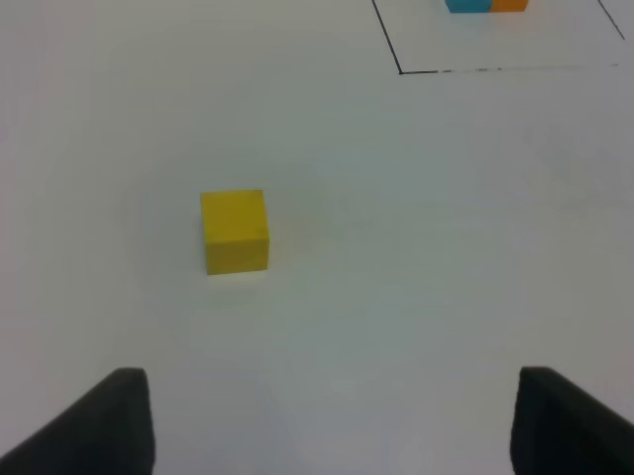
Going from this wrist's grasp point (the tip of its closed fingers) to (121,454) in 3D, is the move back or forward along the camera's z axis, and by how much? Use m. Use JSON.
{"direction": "back", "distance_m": 0.019}

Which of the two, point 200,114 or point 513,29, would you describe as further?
point 513,29

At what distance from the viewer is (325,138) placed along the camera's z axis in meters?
0.472

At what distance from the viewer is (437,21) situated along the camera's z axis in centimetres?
57.8

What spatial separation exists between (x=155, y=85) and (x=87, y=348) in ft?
0.752

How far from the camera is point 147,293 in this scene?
14.80 inches

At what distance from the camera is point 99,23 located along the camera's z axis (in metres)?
0.520

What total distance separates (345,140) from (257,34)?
0.143 meters

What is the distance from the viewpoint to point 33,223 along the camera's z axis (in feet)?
1.298

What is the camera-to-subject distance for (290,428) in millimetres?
337

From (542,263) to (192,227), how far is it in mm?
245

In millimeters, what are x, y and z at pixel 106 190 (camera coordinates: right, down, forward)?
(-149, -35, 418)

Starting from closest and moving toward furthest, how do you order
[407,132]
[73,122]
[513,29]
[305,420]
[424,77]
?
[305,420]
[73,122]
[407,132]
[424,77]
[513,29]

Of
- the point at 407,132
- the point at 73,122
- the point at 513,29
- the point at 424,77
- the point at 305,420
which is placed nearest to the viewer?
the point at 305,420

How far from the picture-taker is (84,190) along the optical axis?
1.365 ft

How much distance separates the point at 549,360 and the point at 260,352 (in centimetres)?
18.1

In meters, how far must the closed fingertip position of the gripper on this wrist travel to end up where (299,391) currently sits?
0.234

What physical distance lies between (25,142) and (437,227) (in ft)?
0.991

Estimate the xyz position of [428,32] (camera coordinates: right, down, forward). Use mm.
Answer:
(99, -196, 566)

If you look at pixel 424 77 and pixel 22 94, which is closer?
pixel 22 94

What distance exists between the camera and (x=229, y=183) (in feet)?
1.425

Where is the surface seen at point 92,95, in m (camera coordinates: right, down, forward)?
(-0.178, -0.113, 0.470)

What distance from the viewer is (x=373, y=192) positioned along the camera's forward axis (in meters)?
0.446

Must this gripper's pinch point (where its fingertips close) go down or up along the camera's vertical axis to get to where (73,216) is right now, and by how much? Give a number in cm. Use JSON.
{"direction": "up", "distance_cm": 4.7}

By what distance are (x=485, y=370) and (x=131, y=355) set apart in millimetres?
213

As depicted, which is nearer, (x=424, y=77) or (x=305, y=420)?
(x=305, y=420)

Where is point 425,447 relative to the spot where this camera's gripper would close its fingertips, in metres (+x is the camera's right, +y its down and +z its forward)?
(0.054, 0.086, 0.216)
